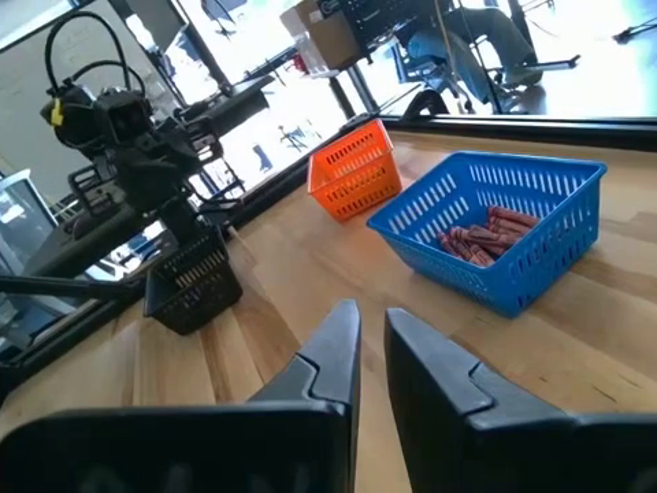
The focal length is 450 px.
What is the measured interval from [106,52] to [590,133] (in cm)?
297.9

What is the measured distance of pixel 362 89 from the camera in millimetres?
3401

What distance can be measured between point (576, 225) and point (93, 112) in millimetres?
521

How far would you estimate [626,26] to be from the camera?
9.179ft

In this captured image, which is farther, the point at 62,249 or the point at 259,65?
the point at 259,65

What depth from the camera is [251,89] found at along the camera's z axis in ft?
3.596

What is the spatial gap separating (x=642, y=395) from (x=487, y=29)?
10.394 feet

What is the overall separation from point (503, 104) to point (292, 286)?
8.759 feet

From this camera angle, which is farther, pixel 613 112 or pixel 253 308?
pixel 613 112

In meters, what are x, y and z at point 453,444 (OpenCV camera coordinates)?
(0.018, 0.028, 0.063)

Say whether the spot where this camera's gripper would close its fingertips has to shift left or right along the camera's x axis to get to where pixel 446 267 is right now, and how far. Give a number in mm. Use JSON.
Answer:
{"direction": "right", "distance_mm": 69}

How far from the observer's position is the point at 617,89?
2249 mm

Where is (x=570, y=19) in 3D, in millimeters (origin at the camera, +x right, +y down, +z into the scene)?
(1860, -1744, 3345)

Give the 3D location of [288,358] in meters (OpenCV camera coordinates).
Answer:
(-0.035, 0.097, 0.387)

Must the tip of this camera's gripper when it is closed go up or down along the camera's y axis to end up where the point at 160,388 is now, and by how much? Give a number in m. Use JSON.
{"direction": "down", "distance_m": 0.126}

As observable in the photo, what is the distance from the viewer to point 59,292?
0.663 m

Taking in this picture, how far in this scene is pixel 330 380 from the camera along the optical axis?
6.7cm

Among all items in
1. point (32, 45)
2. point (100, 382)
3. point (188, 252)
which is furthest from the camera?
point (32, 45)

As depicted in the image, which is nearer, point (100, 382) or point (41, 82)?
point (100, 382)

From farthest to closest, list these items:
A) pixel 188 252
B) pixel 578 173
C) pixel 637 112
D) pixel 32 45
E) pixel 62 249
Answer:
pixel 32 45
pixel 637 112
pixel 62 249
pixel 188 252
pixel 578 173

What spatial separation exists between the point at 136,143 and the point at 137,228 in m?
0.592

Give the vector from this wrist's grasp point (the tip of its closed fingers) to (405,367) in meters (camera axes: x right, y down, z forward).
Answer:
(0.001, 0.004, -0.025)

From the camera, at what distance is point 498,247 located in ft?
1.104

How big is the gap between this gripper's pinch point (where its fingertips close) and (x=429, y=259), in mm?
226

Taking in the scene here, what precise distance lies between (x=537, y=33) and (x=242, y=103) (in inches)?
118.43

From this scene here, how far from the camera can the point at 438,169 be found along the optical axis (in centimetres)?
39.8

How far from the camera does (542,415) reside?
0.184 feet
